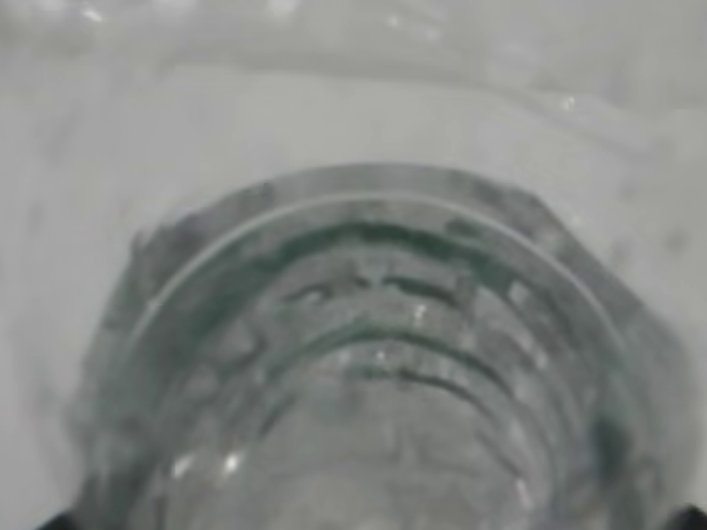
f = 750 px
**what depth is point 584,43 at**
35.0 centimetres

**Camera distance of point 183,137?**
33.2 centimetres

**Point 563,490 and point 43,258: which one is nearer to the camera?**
point 563,490

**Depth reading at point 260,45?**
37.3 centimetres

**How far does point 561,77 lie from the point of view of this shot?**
35.9 centimetres

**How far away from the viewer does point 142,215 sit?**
28.5 centimetres

